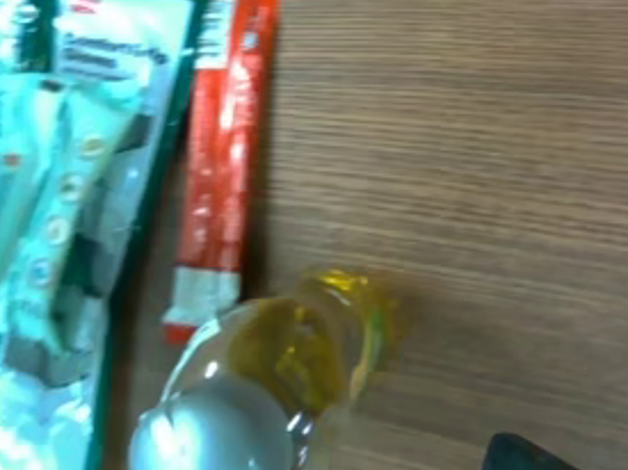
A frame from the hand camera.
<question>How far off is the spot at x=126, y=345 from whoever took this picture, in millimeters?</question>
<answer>~329mm.</answer>
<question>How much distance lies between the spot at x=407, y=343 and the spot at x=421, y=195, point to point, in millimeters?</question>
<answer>~58mm.</answer>
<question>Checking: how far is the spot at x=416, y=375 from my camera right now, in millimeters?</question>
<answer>~306mm.</answer>
